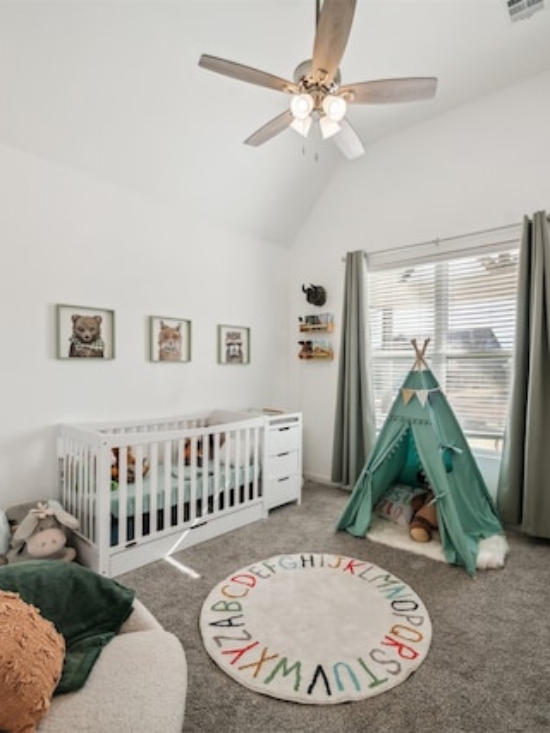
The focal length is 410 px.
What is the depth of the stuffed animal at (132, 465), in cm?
275.0
